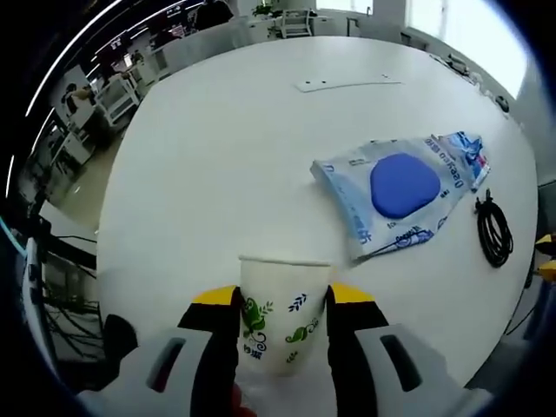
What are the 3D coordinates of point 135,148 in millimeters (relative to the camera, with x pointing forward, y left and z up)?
(291, 327, 130)

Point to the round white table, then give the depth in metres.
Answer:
(217,156), 0.235 metres

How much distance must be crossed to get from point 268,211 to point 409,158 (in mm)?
188

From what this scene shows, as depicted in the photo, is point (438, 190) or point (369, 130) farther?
point (369, 130)

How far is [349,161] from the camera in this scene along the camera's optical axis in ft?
0.63

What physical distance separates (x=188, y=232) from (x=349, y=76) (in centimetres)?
43.9

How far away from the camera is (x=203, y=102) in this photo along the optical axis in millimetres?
323

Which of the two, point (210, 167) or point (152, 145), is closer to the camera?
point (210, 167)

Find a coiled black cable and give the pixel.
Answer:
(493, 229)

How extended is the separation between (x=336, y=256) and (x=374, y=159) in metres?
0.12

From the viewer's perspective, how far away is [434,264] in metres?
0.14

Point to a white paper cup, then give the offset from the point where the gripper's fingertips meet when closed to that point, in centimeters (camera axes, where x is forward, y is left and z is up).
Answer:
(284,314), offset (-3.9, -0.3, -0.6)

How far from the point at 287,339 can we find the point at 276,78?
44.0 centimetres

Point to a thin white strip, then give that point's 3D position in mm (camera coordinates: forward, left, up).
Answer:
[347, 83], at (306, -136, 260)

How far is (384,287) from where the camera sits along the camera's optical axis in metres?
0.14

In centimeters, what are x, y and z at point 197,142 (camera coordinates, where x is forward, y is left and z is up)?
(25.7, 13.6, 10.3)

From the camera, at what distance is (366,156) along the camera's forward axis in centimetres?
19.3

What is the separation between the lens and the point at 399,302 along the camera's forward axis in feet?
0.43

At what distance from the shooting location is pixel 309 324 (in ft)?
0.29

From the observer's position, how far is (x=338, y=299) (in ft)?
0.28

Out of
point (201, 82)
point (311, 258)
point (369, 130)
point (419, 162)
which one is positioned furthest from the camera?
point (201, 82)
